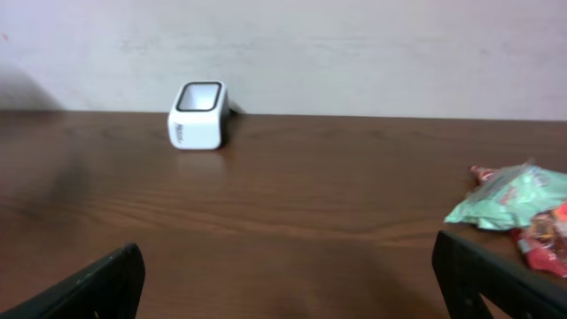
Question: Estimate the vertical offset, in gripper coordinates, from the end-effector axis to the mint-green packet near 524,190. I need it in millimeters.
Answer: Down 88 mm.

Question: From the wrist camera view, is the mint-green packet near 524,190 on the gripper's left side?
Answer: No.

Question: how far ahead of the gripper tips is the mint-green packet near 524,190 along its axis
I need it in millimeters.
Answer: 196 mm.

